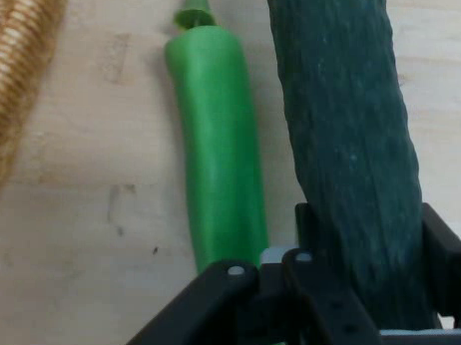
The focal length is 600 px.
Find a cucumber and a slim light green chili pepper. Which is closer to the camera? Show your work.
Cucumber: pixel (345, 113), depth ≈ 16.5 cm
Slim light green chili pepper: pixel (204, 58), depth ≈ 22.8 cm
Comparison: 16.5 < 22.8
Closer: cucumber
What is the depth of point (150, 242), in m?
0.237
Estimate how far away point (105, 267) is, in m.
0.235
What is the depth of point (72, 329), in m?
0.230
